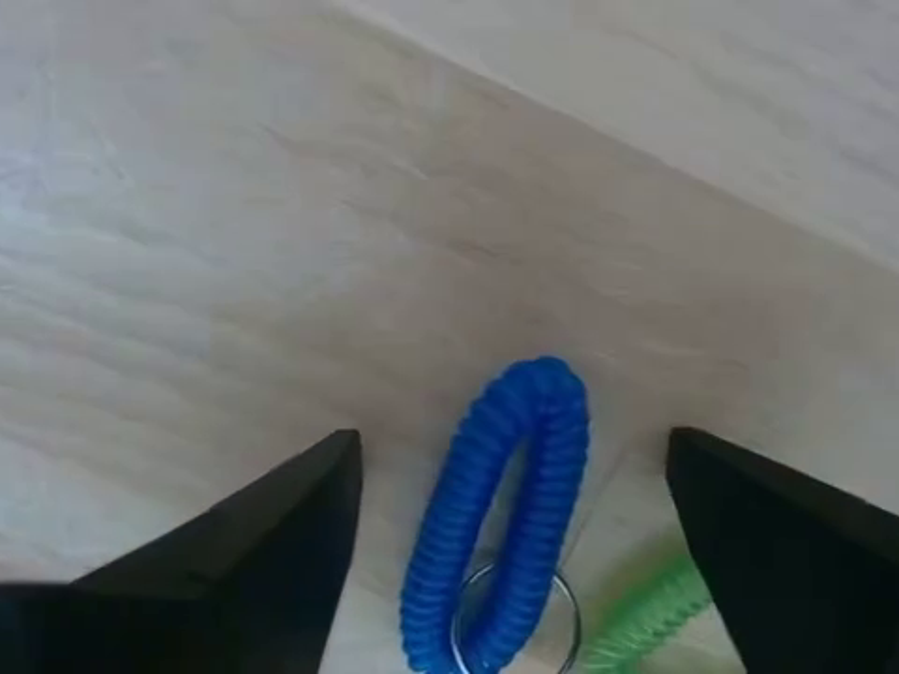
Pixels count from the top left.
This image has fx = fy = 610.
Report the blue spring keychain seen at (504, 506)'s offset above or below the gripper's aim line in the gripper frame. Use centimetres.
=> 1.0 cm down
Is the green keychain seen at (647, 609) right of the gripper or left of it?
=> Right
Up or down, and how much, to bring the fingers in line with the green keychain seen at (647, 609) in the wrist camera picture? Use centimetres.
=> 2.9 cm down
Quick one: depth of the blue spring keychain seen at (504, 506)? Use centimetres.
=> About 11.0 cm
